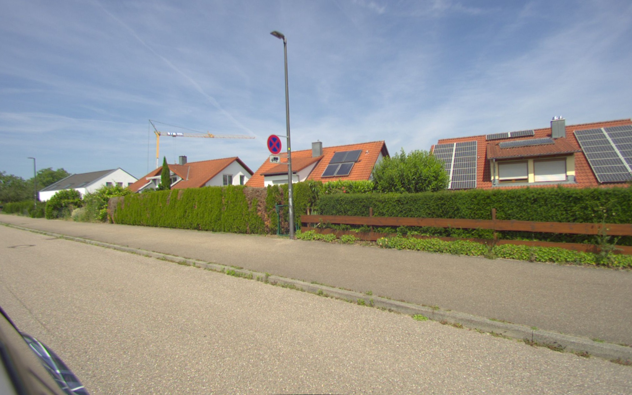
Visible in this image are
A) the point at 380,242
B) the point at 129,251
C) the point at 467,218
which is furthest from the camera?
the point at 129,251

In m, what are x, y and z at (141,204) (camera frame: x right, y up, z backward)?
(-9.22, -0.42, -17.82)

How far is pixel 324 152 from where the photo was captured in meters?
30.7

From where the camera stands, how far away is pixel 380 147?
28.0 metres

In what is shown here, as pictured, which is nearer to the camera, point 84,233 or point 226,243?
point 226,243

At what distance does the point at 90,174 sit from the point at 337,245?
185ft

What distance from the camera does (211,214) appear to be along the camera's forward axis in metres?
13.3

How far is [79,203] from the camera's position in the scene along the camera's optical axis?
2917 centimetres

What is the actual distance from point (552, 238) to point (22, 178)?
275ft

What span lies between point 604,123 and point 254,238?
79.5 feet

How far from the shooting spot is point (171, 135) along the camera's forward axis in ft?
221

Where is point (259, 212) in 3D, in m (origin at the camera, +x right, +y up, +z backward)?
(-1.80, -0.54, -11.47)

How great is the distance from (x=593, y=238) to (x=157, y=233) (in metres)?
14.3

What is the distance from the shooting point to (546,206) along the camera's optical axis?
629cm

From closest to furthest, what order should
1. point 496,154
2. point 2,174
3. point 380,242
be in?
point 380,242 → point 496,154 → point 2,174

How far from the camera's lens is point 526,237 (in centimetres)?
654

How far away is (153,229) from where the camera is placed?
15925mm

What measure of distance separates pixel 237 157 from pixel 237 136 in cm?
4001

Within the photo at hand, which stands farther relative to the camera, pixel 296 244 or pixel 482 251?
pixel 296 244

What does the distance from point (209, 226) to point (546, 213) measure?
11.2m

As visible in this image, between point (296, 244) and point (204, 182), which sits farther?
point (204, 182)

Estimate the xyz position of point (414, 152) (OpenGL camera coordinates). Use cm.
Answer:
(306, 125, -970)

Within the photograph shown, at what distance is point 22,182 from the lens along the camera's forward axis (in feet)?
203
